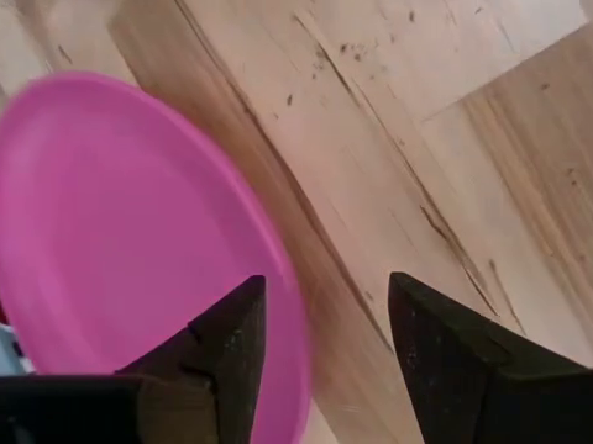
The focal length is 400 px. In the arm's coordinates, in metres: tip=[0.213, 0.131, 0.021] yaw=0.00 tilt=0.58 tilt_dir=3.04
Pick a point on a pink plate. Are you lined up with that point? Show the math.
Pink plate: at (130, 232)
Spot straight below the gripper: (371, 254)
Gap right in the image ~ -0.114 m
Gap up in the image ~ -0.010 m (measured parallel to the ground, though from here the point appears above the landing spot)
Image right, in the arm's axes = (cos(yaw), sin(yaw)) = (cos(0.00), sin(0.00)) = (1.000, 0.000)
Image up, in the arm's axes = (-sin(yaw), cos(yaw)) = (0.000, 1.000)
Move = gap right * image right + gap up * image up = -0.114 * (1.000, 0.000) + (-0.010) * (0.000, 1.000) = (-0.114, -0.010) m
Goal = tip + move = (0.213, 0.131) + (-0.114, -0.010) = (0.099, 0.121) m
Distance to move = sqrt((-0.114)**2 + (-0.010)**2) = 0.114 m
Lined up (within 0.02 m)? 0.114 >= 0.02, so no
